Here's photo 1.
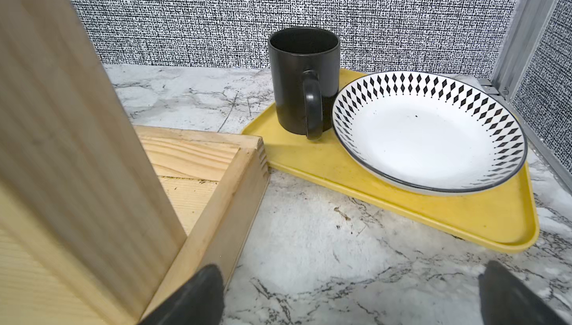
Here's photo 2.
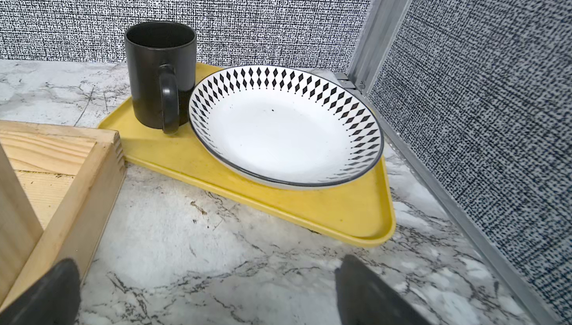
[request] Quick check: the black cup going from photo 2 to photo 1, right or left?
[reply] right
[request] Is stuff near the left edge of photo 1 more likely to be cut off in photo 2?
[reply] yes
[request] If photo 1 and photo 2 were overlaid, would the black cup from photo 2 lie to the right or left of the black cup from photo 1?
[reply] left
